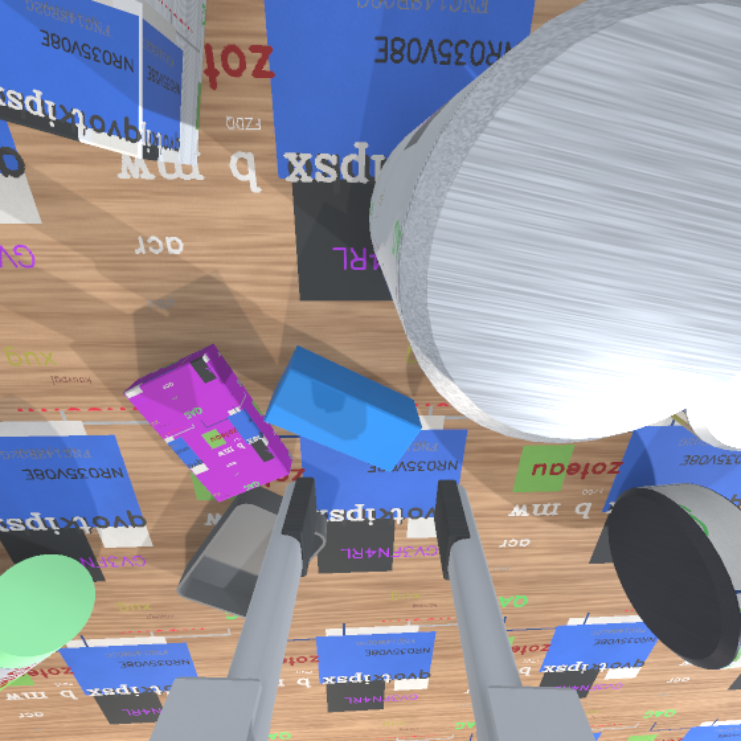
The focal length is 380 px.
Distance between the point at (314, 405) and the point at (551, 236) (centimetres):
12.5
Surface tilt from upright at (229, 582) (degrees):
89
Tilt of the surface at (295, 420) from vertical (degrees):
90
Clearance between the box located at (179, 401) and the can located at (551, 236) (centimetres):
8.6
